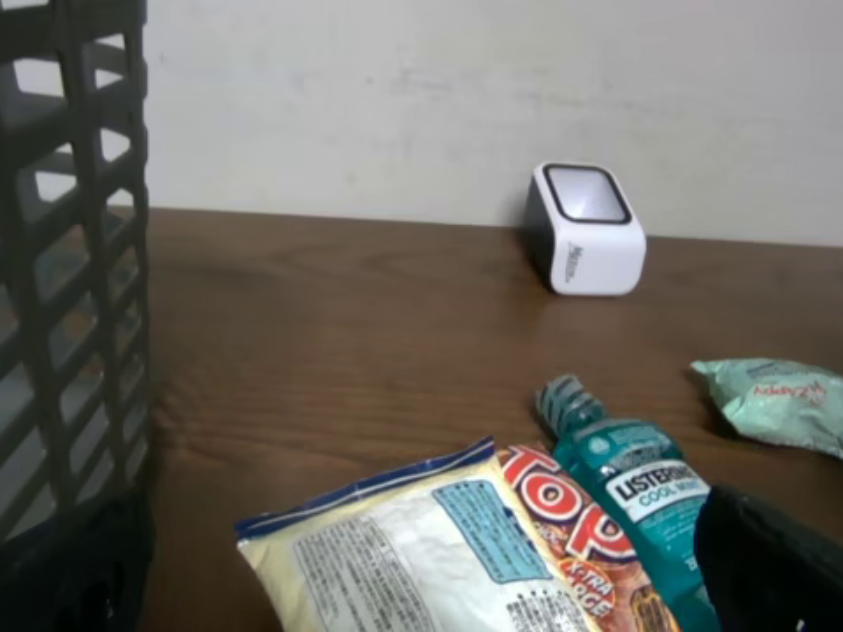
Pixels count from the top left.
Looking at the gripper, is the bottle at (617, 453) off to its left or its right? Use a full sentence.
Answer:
In the photo, the bottle at (617, 453) is found to the right of the gripper.
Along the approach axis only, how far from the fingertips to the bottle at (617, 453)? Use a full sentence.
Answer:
In the pointing direction, the distance still to close between the jaws and the bottle at (617, 453) is 0.163m.
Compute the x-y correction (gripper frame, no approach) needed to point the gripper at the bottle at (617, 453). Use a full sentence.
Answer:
The sideways and vertical offset from the gripper's axis to the bottle at (617, 453) is 0.102m right and 0.121m down.
